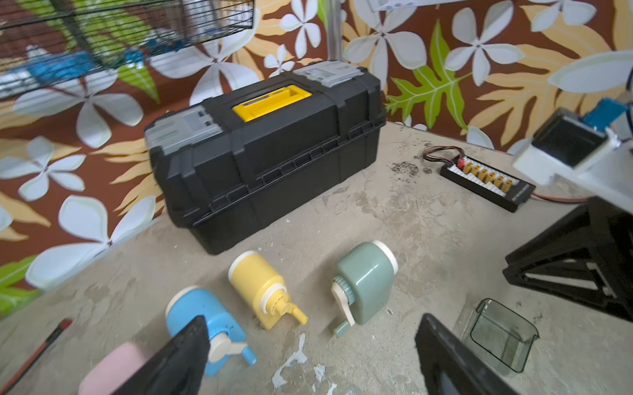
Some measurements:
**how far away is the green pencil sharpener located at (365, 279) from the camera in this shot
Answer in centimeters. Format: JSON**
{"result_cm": 27}

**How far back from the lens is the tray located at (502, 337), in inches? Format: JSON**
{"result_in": 11}

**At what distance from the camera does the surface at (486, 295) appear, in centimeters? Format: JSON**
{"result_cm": 32}

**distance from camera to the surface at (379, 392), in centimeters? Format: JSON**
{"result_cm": 26}

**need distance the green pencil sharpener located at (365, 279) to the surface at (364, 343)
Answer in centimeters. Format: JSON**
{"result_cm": 9}

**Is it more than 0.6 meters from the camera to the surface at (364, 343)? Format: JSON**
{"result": false}

